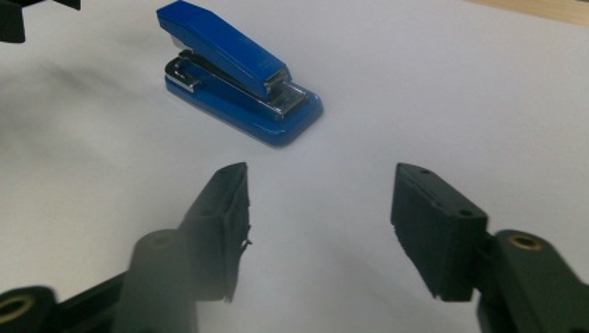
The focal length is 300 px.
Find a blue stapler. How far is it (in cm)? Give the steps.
Location: (225, 74)
Edges: (207, 110), (252, 42)
Size in the image = √((252 - 207)² + (110 - 42)²) = 82 px
Real size ≈ 5.7 cm
Distance from the camera = focal length · real size / size in the image = 300 · 5.7 / 82 = 20.9 cm
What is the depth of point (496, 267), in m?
0.061
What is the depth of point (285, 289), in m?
0.137
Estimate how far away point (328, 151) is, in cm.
18.8
